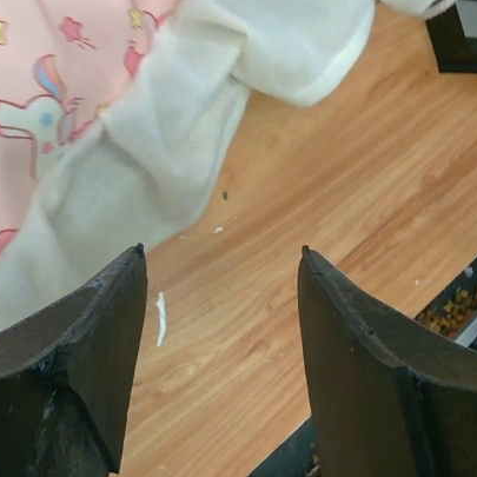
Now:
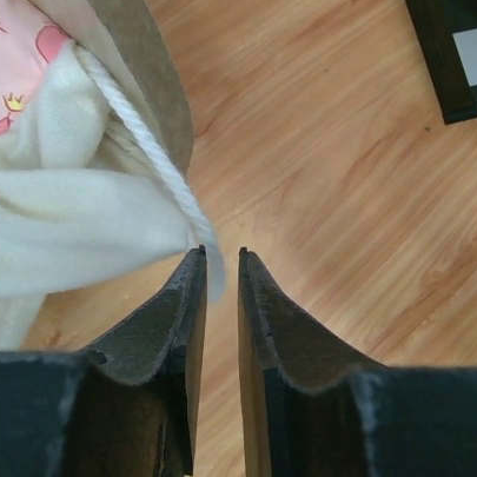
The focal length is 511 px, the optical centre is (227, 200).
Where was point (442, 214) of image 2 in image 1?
[436, 135]
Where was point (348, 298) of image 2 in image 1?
[369, 180]
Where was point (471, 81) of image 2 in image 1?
[467, 34]
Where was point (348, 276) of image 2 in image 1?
[369, 164]
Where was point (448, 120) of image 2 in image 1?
[441, 70]
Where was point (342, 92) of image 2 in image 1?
hidden
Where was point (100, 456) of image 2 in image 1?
on the gripper
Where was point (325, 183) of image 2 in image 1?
[355, 92]
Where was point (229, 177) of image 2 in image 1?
hidden
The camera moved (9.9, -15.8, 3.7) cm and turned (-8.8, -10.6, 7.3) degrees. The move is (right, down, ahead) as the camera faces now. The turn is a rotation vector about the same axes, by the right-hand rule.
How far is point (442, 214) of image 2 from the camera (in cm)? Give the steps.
In image 1: (436, 135)
Lens distortion: small
With the camera's turn undone = (436, 135) rotated by (8.8, 10.6, -7.3) degrees = (551, 5)
Parallax in y = 5 − 214 = -209 px
Pixels from centre = 5 − 200 = -195 px
Depth = (focal length × move down − pixels from centre × move ahead) ÷ parallax = (511 × (-15.8) − (-195) × 3.7) ÷ (-209) = (-8073.8 − (-721.5)) ÷ (-209) = -7352.3 ÷ (-209) = 35.2 cm
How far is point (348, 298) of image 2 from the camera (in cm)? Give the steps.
In image 1: (369, 180)
Lens distortion: small
With the camera's turn undone = (369, 180) rotated by (8.8, 10.6, -7.3) degrees = (473, 70)
Parallax in y = 70 − 298 = -228 px
Pixels from centre = 70 − 200 = -130 px
Depth = (focal length × move down − pixels from centre × move ahead) ÷ parallax = (511 × (-15.8) − (-130) × 3.7) ÷ (-228) = (-8073.8 − (-481)) ÷ (-228) = -7592.8 ÷ (-228) = 33.3 cm
